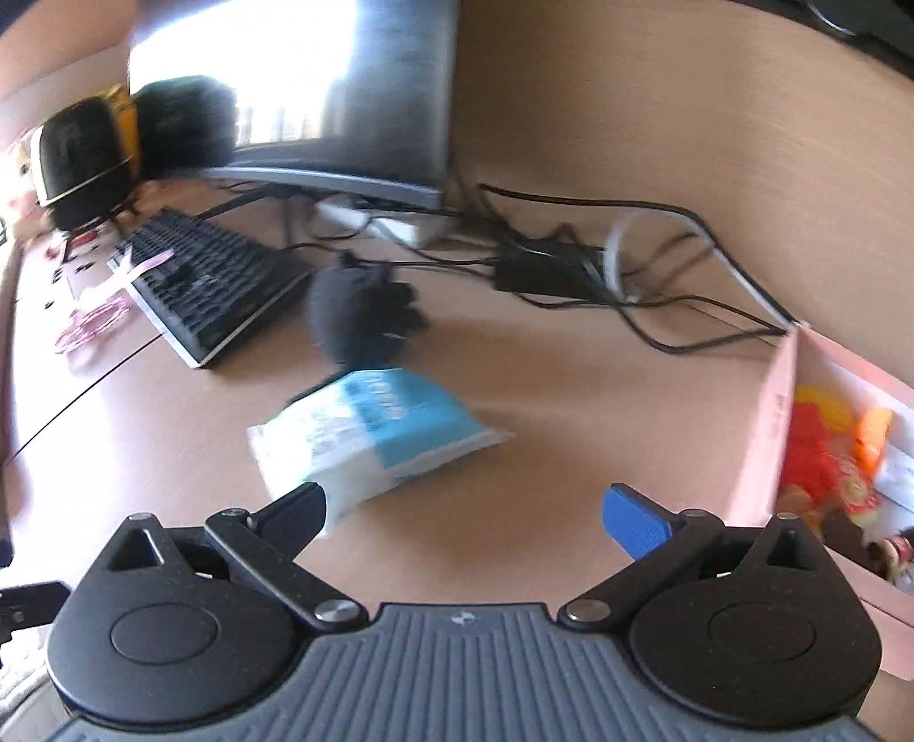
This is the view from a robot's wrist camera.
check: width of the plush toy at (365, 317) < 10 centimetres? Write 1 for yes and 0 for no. 1
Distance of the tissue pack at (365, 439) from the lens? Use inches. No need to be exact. It's about 8 inches away.
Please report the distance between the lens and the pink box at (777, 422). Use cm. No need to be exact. About 20 centimetres from the camera.
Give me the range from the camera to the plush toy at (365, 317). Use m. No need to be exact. Close to 0.27 metres.
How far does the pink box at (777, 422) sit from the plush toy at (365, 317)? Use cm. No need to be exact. My estimate is 26 centimetres.
